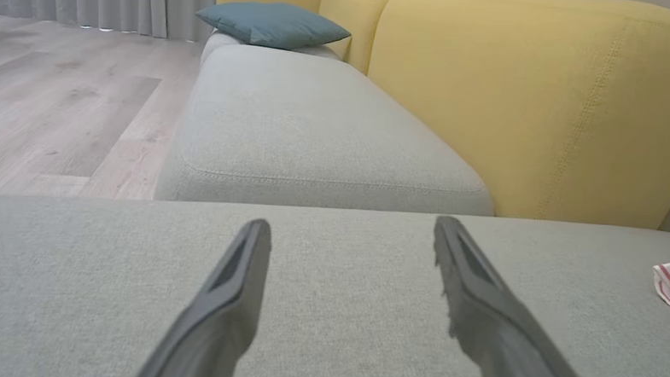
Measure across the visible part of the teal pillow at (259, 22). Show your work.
Physical span ≈ 66.1 cm
Endpoints: (196, 14), (349, 35)
Apparent span = √((349 - 196)² + (35 - 14)²) = 154 px
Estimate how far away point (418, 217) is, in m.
0.52
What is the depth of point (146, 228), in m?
0.38
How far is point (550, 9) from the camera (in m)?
0.75
